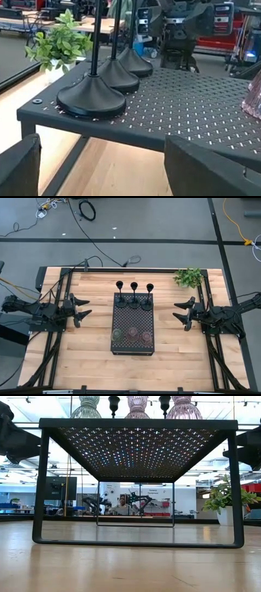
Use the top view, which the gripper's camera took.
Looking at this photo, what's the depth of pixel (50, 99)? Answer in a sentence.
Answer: The depth of pixel (50, 99) is 26.5 cm.
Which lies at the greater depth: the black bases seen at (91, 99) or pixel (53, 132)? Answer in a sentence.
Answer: Measured from the camera, the farther of the black bases seen at (91, 99) and pixel (53, 132) is pixel (53, 132).
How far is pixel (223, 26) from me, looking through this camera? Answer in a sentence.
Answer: In this image, the depth of pixel (223, 26) is roughly 54.1 cm.
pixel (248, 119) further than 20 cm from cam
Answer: Yes
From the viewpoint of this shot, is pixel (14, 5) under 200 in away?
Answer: Yes
